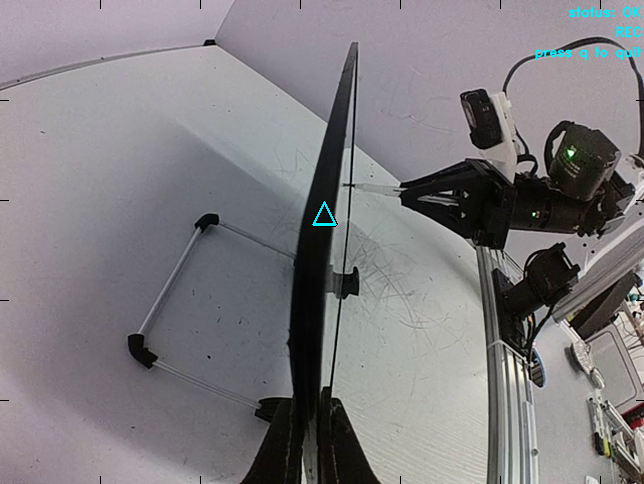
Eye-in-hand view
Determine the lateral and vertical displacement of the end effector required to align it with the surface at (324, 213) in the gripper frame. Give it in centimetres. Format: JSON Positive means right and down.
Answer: {"right_cm": 0.2, "down_cm": -6.2}
